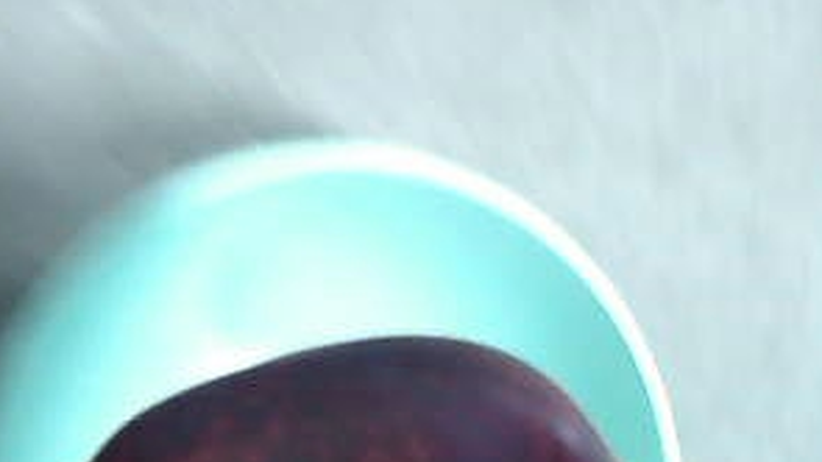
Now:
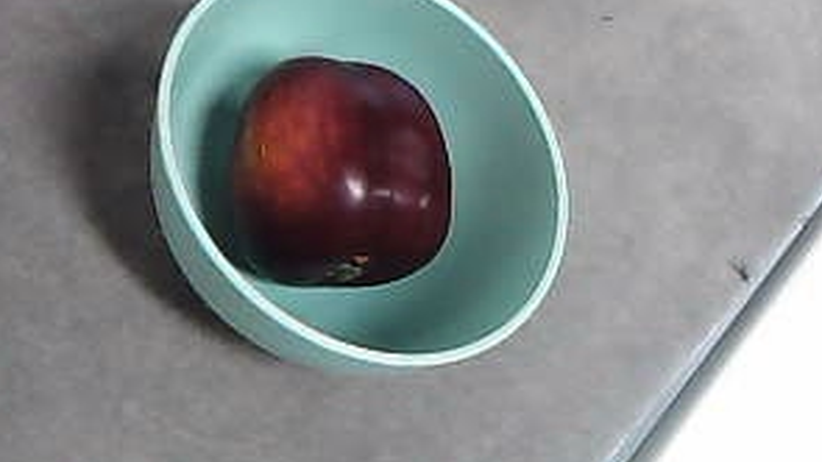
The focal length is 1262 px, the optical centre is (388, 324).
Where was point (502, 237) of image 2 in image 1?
out of view
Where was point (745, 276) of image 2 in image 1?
out of view
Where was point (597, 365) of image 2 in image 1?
out of view
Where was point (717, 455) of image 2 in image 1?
out of view
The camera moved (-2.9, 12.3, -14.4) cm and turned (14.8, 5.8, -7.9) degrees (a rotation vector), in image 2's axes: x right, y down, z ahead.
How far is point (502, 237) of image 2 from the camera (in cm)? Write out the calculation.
Same point in image 1: out of view, so can't triangulate
Depth: about 37.0 cm
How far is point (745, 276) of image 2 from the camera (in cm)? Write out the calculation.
Same point in image 1: out of view, so can't triangulate
Depth: about 46.2 cm
